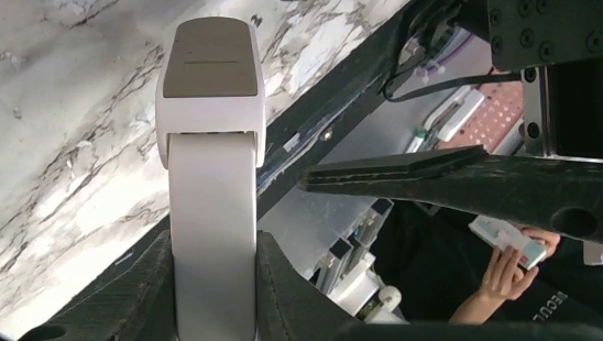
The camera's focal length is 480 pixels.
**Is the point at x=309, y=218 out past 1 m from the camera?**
nope

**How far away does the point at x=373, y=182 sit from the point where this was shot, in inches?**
6.0 in

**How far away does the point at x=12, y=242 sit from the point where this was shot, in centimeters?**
17.6 cm

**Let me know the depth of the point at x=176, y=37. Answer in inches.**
5.5 in

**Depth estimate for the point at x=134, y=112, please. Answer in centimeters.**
18.7 cm

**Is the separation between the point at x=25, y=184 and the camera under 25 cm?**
yep

